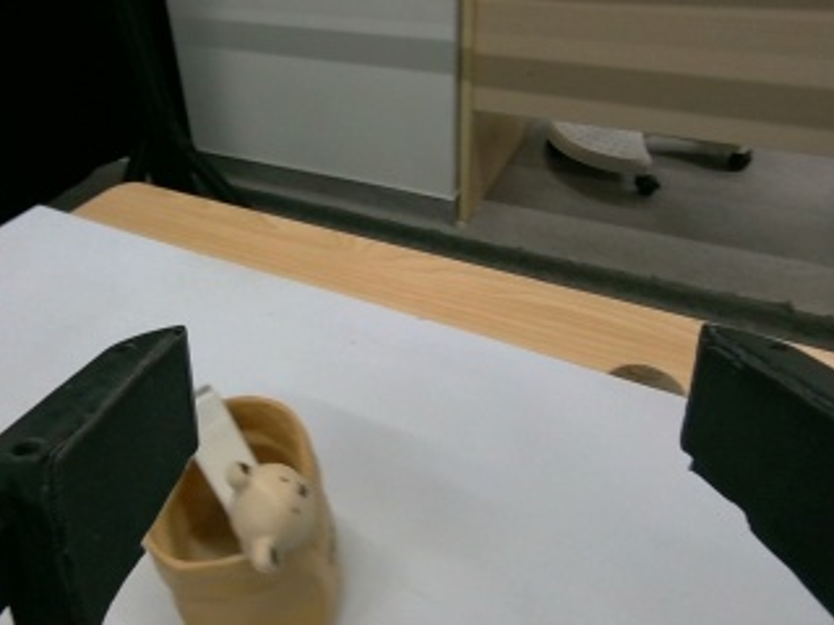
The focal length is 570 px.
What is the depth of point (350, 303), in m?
0.405
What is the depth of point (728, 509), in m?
0.271
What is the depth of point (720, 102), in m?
1.146
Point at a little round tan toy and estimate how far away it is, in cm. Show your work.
Position in the image: (274, 511)
Opposite edges: (270, 465), (277, 569)
Size in pixels = sqrt((277 - 270)^2 + (569 - 465)^2) = 104 px
Physical size: about 3.2 cm
Distance from the camera = focal length * physical size / size in pixels = 570 * 3.2 / 104 = 17.5 cm
